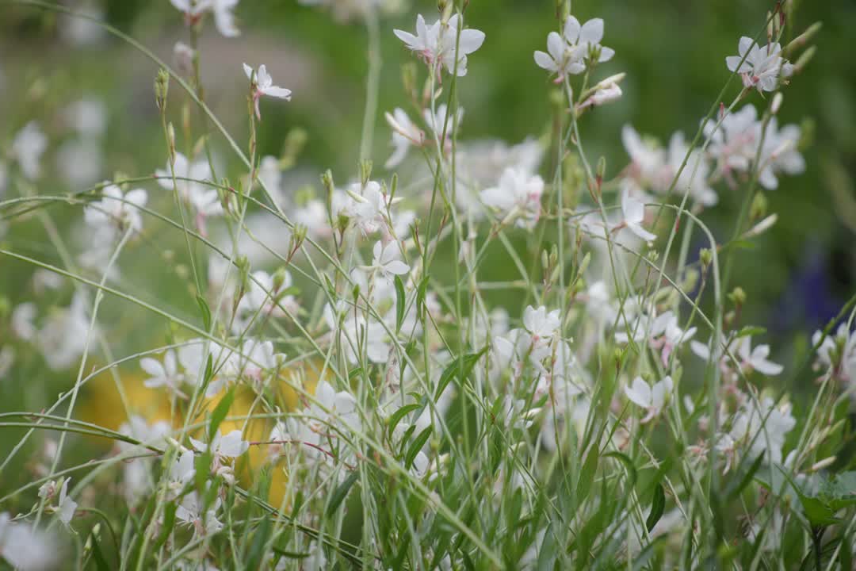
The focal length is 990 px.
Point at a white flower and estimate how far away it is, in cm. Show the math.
Position in the image: (443, 44)
Endpoints: (395, 33), (475, 51)
Apparent span = √((475 − 395)² + (51 − 33)²) = 82 px
Physical span ≈ 3.0 cm
Depth = focal length × physical span / apparent span = 990 × 3.0 / 82 = 36.2 cm
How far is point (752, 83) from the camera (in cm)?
35.3
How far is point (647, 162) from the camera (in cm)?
45.5
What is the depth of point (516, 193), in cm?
40.0
